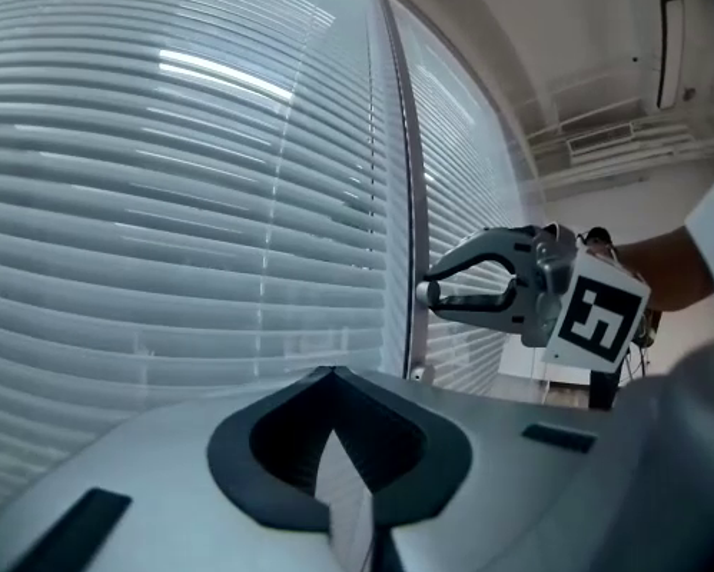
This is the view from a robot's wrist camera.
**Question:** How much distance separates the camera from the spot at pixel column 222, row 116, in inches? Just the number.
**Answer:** 5.0

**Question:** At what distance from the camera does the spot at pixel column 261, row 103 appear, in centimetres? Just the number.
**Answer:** 15.0

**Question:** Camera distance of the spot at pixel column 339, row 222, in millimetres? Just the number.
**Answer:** 209

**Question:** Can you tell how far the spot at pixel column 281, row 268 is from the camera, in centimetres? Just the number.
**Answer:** 17.0

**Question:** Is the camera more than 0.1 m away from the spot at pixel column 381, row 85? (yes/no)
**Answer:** Yes

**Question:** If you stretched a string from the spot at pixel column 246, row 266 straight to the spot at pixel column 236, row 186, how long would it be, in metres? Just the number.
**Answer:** 0.065

